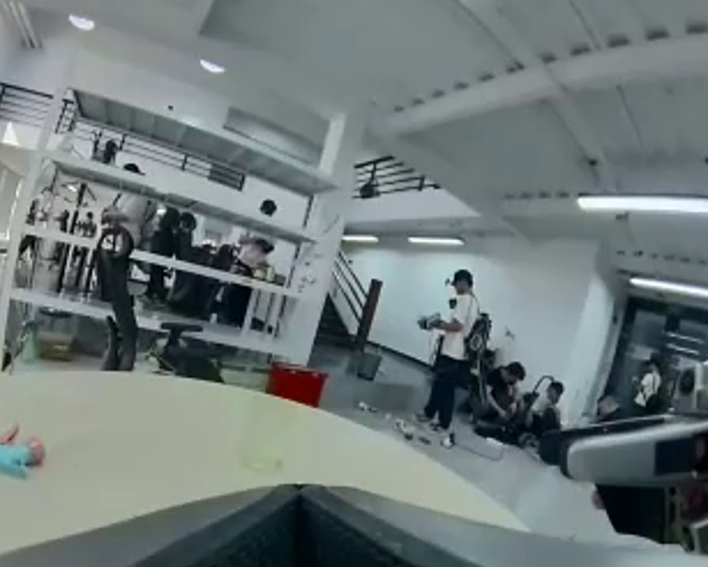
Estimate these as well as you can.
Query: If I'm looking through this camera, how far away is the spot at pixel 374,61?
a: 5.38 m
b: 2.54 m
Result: b
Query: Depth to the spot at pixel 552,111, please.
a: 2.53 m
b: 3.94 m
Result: a
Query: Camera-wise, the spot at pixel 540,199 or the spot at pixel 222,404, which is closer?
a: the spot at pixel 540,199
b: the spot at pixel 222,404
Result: b
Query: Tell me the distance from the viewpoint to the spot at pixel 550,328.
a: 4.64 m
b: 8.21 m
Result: a
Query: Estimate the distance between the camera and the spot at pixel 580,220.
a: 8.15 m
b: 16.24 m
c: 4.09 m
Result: c
